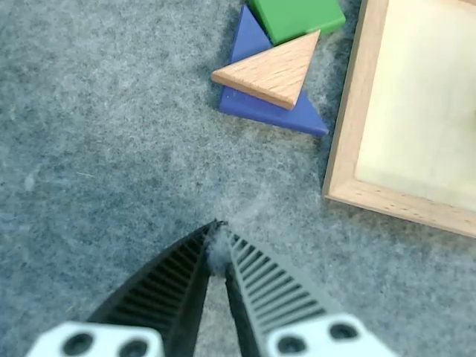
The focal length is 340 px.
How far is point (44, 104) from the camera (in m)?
0.140
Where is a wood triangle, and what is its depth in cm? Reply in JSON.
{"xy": [271, 76], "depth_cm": 13.2}
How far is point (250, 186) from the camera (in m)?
0.142
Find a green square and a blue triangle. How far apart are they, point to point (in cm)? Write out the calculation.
Green square: at (286, 20), depth ≈ 14.5 cm
Blue triangle: at (250, 41), depth ≈ 14.2 cm
Offset in the image plane ≈ 1.9 cm
Depth offset = 14.5 - 14.2 = 0.3 cm
Straight-line distance = √(offset in the image plane² + depth offset²) = √(1.9² + 0.3²) = 1.9 cm
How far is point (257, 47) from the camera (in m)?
0.142
